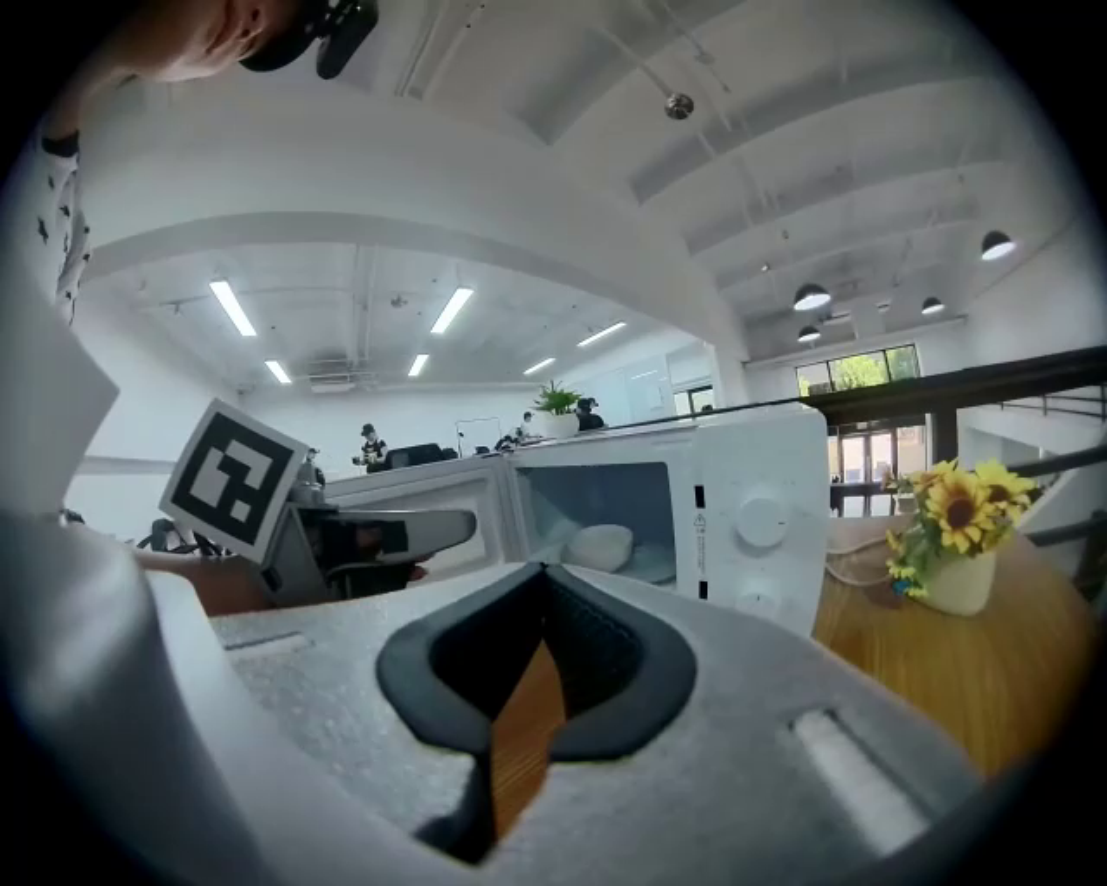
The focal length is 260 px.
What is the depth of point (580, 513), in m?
0.575
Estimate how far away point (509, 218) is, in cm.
130.4
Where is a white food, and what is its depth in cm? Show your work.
Location: (601, 545)
Edges: (566, 548), (632, 548)
Span in pixels = 632 - 566 = 66 px
True span ≈ 10.0 cm
Depth = focal length * true span / span in pixels = 260 * 10.0 / 66 = 39.4 cm
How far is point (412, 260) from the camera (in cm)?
251.2
